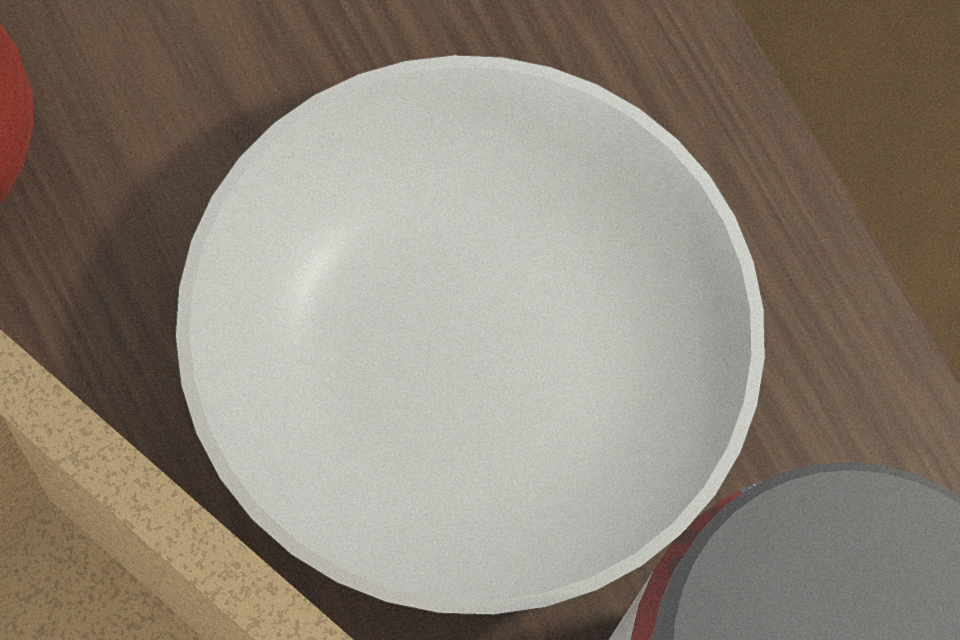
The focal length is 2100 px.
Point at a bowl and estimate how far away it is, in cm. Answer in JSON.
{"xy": [470, 335], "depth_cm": 50.0}
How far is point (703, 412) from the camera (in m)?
0.48
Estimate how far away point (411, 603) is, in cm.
45.4
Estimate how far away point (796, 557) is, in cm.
35.4
